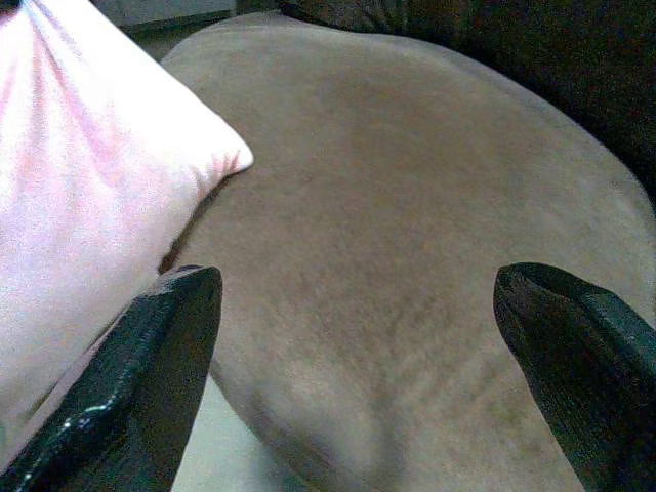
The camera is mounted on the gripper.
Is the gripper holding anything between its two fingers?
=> No, it is not.
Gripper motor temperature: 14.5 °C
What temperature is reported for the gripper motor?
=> The reported gripper motor temperature is 14.5 °C.
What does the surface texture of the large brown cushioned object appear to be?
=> It appears soft and velvety, with uneven lighter and darker patches.
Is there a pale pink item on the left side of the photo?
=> Yes, a pale pink item is visible on the left side of the photo.
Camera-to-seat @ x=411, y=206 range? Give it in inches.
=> about 13.9 inches
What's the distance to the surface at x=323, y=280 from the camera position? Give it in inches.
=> about 12.1 inches
